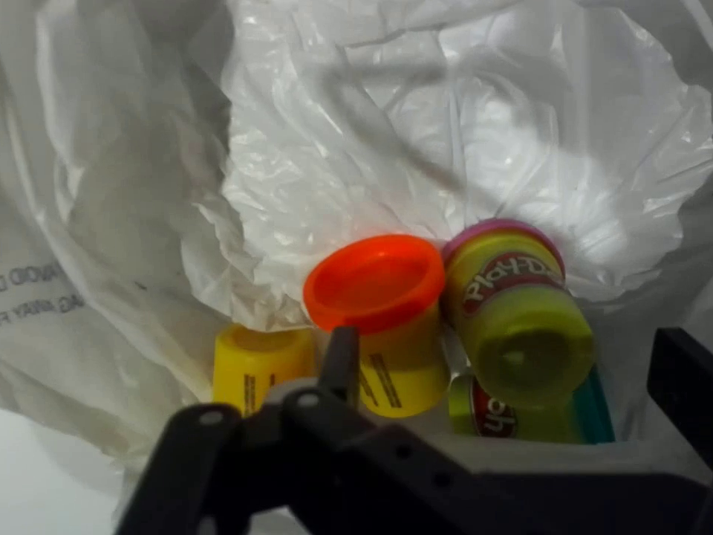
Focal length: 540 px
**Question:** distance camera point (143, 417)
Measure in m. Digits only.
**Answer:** 0.208

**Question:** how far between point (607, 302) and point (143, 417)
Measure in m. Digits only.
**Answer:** 0.183

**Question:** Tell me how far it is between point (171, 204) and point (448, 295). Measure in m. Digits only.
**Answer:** 0.105

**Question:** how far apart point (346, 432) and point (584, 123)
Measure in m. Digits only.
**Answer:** 0.140

